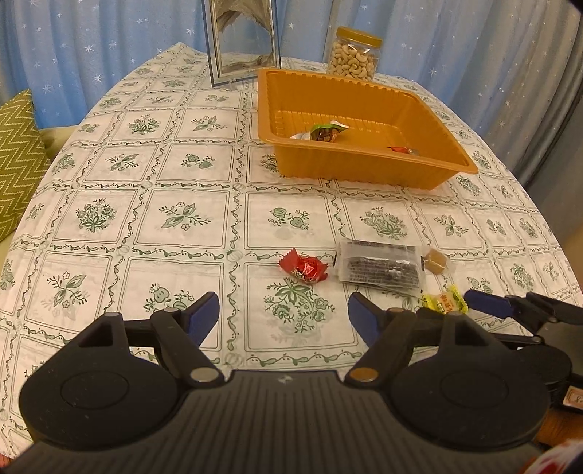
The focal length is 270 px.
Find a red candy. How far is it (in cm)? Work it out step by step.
Location: (304, 269)
Edge pixels: (298, 278), (309, 256)
Size in pixels = sqrt((309 - 298)^2 + (278 - 256)^2) = 25 px
Actual size ≈ 2.0 cm
Distance from the camera = focal length * actual size / size in pixels = 270 * 2.0 / 25 = 21.6 cm
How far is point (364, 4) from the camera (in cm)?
58.4
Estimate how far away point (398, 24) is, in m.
0.596
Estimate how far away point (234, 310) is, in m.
0.193
